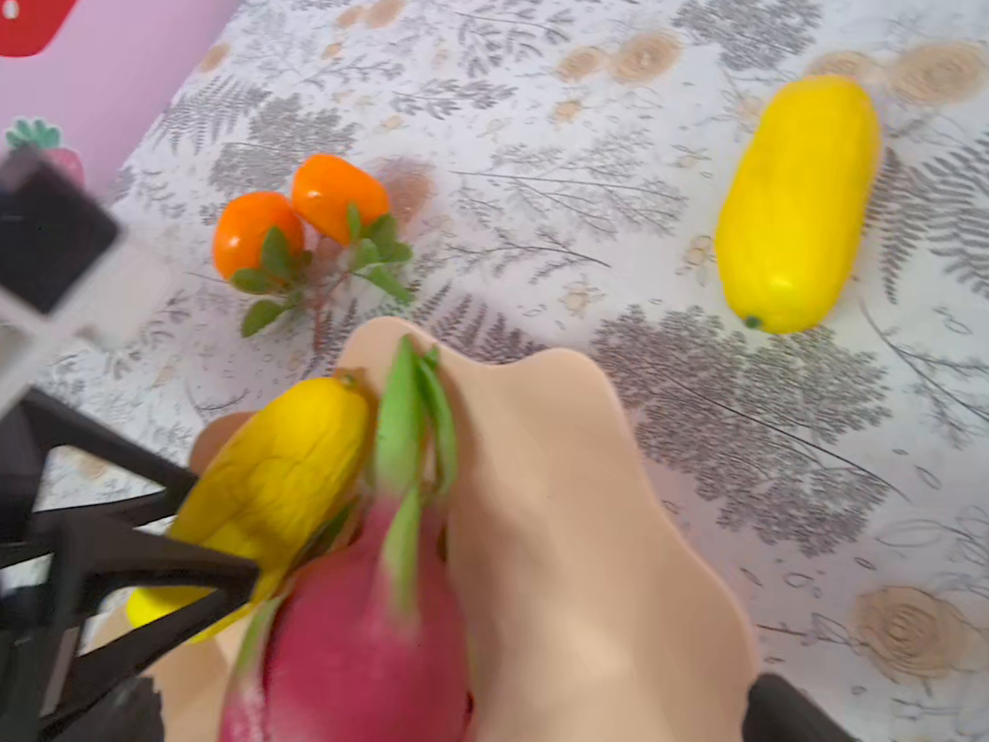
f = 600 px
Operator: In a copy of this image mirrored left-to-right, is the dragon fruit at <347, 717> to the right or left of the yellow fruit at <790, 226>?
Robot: right
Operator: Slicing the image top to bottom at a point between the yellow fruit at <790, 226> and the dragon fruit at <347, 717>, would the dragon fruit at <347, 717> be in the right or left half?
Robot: left
